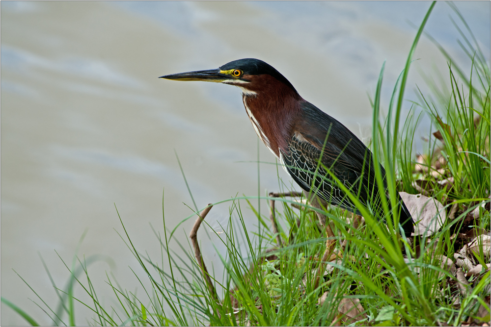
### need distance the dry twig at (199,251) to the point at (283,149)
In cm, please.
approx 14.9 centimetres

### what's the real distance the point at (293,106) to the green heron at (303,140)
In cm, please.
My estimate is 4.0 centimetres.

### distance from camera to the dry twig at (199,251), in cm?
I'd estimate 54.7 centimetres.

